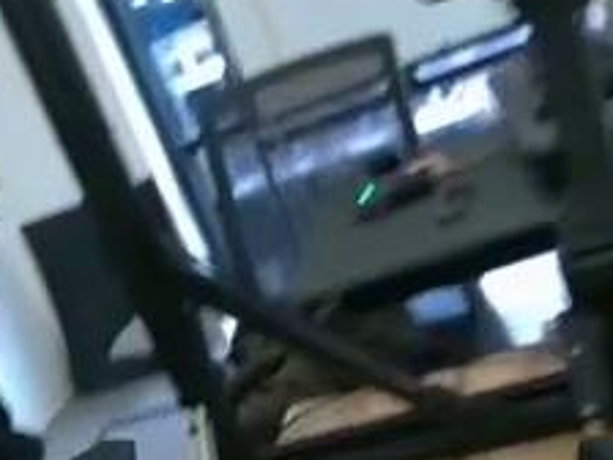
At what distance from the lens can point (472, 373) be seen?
0.86 metres

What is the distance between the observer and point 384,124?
1765mm

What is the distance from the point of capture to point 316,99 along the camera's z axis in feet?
5.92

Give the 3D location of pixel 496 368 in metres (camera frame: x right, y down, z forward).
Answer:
(0.182, 0.134, 0.849)

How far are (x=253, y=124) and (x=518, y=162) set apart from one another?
71.1 centimetres

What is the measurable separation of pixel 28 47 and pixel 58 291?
330.1cm

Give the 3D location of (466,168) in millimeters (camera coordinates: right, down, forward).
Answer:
(239, -89, 1359)

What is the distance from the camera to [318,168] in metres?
1.81

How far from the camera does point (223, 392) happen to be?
76.2 centimetres

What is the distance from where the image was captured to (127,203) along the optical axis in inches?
28.39

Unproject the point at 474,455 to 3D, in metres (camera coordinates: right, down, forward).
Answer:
(0.141, 0.190, 0.733)

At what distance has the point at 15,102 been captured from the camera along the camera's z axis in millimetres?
3664

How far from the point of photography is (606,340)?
2.357ft

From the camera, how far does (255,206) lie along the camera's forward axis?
185.2 cm

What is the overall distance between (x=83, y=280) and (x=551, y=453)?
10.860 ft
